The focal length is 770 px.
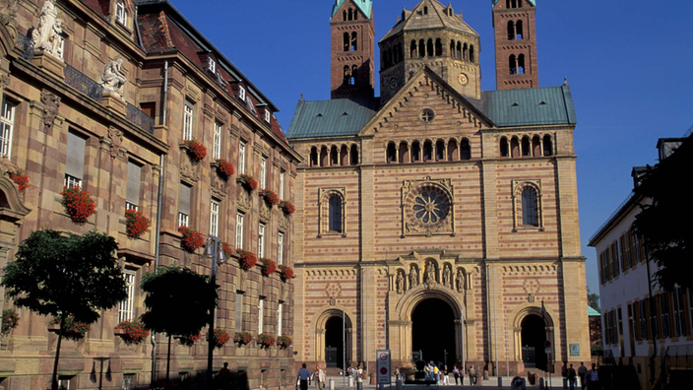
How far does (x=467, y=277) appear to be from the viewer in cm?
5991

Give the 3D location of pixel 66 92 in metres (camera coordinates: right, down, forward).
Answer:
(-8.49, -3.12, 23.33)

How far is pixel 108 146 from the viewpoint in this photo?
2605cm

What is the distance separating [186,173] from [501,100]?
133ft

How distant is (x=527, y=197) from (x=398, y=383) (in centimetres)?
3130

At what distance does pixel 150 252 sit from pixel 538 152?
4068 centimetres

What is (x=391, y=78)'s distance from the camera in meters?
69.2

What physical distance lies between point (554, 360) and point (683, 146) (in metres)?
40.2

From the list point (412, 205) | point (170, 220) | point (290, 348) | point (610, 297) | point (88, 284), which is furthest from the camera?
point (412, 205)

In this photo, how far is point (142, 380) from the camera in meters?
27.5

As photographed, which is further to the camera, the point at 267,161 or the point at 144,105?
the point at 267,161

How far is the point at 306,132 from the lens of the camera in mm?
66375

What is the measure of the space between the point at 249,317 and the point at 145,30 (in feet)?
46.4

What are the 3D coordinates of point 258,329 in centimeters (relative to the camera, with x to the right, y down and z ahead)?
(-444, 677, 3875)

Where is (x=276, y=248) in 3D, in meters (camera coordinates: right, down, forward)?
(-3.81, 2.91, 41.66)

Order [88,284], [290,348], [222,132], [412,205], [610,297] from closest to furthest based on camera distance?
[88,284], [222,132], [290,348], [610,297], [412,205]

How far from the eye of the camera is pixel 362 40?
76.3 meters

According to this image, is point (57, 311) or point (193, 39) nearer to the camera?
point (57, 311)

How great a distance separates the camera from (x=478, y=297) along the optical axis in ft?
196

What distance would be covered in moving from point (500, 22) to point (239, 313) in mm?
49305

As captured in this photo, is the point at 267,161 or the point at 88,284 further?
the point at 267,161

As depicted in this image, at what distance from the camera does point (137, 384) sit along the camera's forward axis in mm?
27141

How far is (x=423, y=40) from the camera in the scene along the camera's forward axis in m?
67.9
